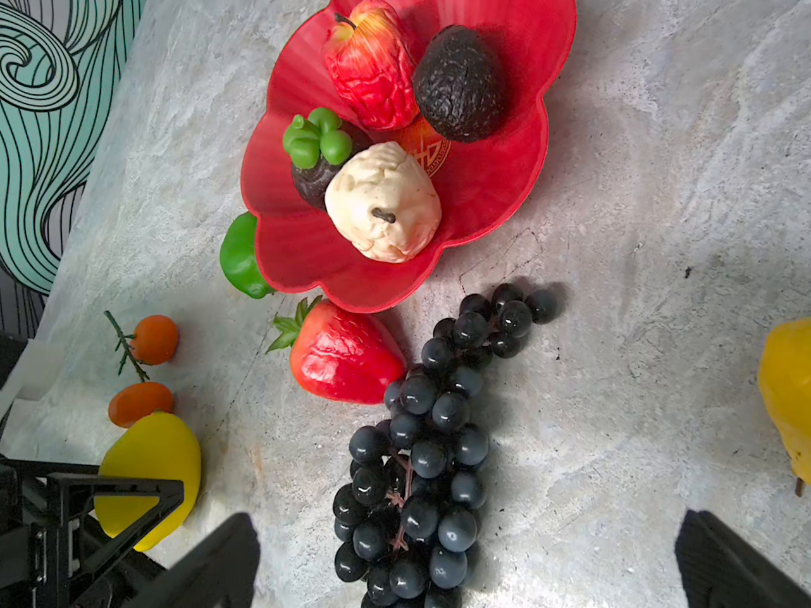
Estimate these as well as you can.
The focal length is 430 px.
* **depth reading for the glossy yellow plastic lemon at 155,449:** 31.8 cm.
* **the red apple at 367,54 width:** 5.4 cm.
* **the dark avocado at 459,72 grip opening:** 5.2 cm.
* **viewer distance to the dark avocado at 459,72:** 23.9 cm.
